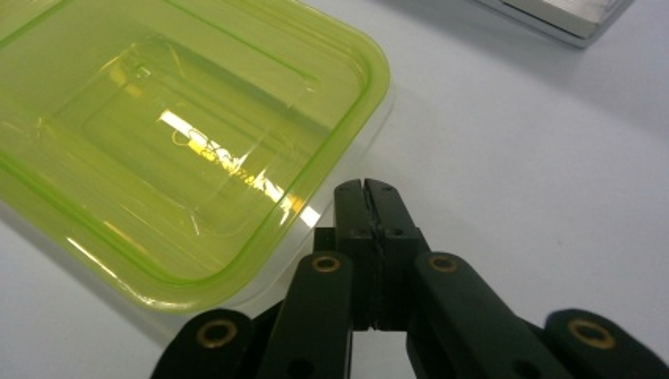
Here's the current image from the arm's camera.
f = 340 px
Estimate the true distance between pixel [633, 160] and pixel [376, 185].
5.8 inches
Depth estimate for pixel [633, 160], please.
6.7 inches
What is the Euclidean distance between pixel [594, 35] and pixel [493, 302]?
8.1 inches
Looking at this photo, what's the depth of pixel [376, 185]?
4.3 inches
How far does the camera sit from pixel [127, 152]?
6.2 inches
Give me the range from the camera to pixel [493, 302].
2.3 inches
I want to know how far pixel [622, 220] is from the camera.
6.1 inches
